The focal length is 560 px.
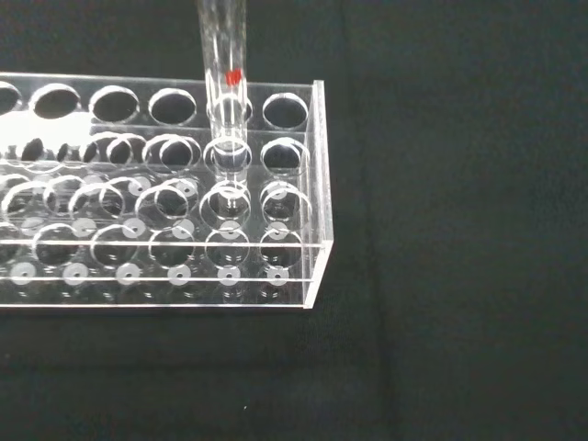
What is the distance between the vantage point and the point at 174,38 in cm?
35.5

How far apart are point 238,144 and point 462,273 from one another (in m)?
0.136

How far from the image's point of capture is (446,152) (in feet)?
1.084

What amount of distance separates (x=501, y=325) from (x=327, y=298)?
0.286 feet

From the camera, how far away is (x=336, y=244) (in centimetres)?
29.4

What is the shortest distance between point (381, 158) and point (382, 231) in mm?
49

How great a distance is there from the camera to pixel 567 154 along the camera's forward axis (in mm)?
338

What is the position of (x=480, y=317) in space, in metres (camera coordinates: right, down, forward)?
(0.092, 0.048, 0.282)

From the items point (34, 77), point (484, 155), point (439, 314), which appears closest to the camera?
point (34, 77)

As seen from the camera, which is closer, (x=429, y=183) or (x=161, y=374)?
(x=161, y=374)

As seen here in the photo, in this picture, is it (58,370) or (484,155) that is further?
(484,155)

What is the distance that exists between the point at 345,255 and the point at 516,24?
0.727 feet

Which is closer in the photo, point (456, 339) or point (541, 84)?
point (456, 339)

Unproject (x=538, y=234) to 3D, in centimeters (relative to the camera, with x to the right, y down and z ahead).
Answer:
(13.2, 0.7, 30.9)

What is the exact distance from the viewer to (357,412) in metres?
0.254

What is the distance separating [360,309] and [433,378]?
4.6 centimetres

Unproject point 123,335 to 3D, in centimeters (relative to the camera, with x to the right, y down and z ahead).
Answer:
(-8.0, 5.3, 26.1)

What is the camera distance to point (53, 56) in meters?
0.339

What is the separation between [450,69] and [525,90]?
0.159 feet

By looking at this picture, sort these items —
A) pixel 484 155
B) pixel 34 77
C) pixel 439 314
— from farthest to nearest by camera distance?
1. pixel 484 155
2. pixel 439 314
3. pixel 34 77

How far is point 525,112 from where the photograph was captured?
1.151 ft

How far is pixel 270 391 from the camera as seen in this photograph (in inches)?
10.01

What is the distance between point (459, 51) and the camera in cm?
37.2
